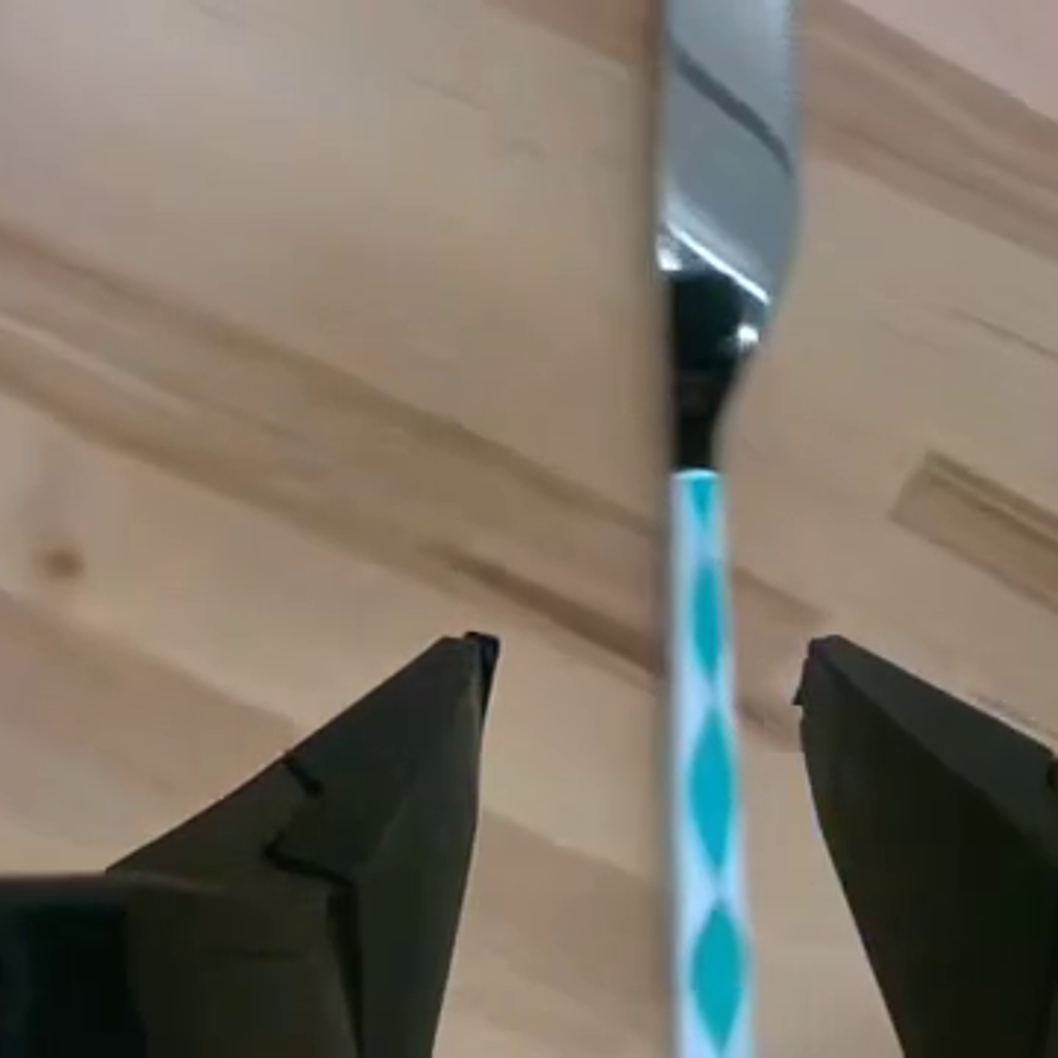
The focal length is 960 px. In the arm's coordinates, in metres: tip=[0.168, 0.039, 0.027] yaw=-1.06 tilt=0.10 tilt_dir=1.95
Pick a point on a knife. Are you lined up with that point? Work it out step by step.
Knife: at (700, 589)
Where the gripper would land: (668, 575)
Error right in the image ~ 0.005 m
Error up in the image ~ -0.002 m
Image right, in the arm's axes = (cos(yaw), sin(yaw)) = (cos(-1.06), sin(-1.06)) = (0.489, -0.872)
Image up, in the arm's axes = (-sin(yaw), cos(yaw)) = (0.872, 0.489)
Move = error right * image right + error up * image up = 0.005 * (0.489, -0.872) + (-0.002) * (0.872, 0.489) = (0.001, -0.005) m
Goal = tip + move = (0.168, 0.039) + (0.001, -0.005) = (0.169, 0.034) m
Length of the move = sqrt(0.001**2 + (-0.005)**2) = 0.005 m
Lined up (within 0.02 m)? 0.005 < 0.02, so yes
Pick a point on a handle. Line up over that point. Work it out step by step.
Handle: at (706, 853)
Where the gripper would land: (668, 575)
Error right in the image ~ 0.008 m
Error up in the image ~ -0.046 m
Image right, in the arm's axes = (cos(yaw), sin(yaw)) = (cos(-1.06), sin(-1.06)) = (0.489, -0.872)
Image up, in the arm's axes = (-sin(yaw), cos(yaw)) = (0.872, 0.489)
Move = error right * image right + error up * image up = 0.008 * (0.489, -0.872) + (-0.046) * (0.872, 0.489) = (-0.036, -0.029) m
Goal = tip + move = (0.168, 0.039) + (-0.036, -0.029) = (0.132, 0.010) m
Length of the move = sqrt((-0.036)**2 + (-0.029)**2) = 0.046 m
Lined up already (within 0.02 m)? 0.046 >= 0.02, so no
